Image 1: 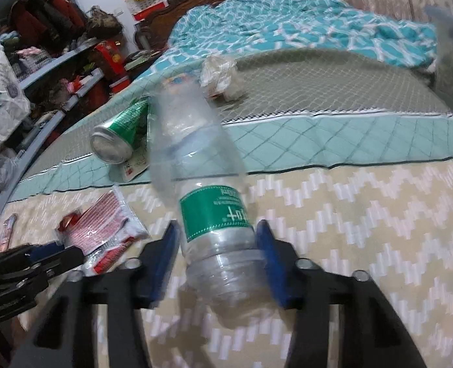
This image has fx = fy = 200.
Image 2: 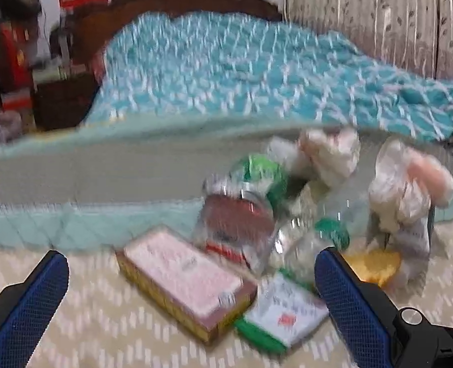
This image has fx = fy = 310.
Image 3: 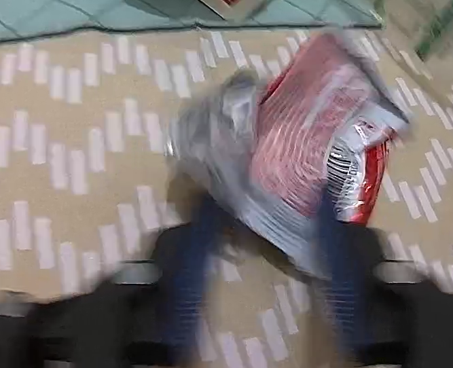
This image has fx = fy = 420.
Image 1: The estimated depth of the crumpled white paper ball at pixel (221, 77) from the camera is 26.1 centimetres.
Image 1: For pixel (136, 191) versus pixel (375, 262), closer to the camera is pixel (375, 262).
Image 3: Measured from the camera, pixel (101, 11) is 17.0 centimetres away.
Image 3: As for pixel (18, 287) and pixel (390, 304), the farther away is pixel (18, 287).
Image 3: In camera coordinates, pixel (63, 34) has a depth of 16.0 centimetres.
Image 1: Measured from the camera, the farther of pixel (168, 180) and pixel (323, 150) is pixel (323, 150).
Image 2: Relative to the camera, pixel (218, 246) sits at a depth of 31.0 centimetres.
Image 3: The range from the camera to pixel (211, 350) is 11.8 centimetres.
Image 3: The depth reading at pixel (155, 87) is 15.6 centimetres.
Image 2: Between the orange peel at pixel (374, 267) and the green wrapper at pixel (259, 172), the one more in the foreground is the orange peel.
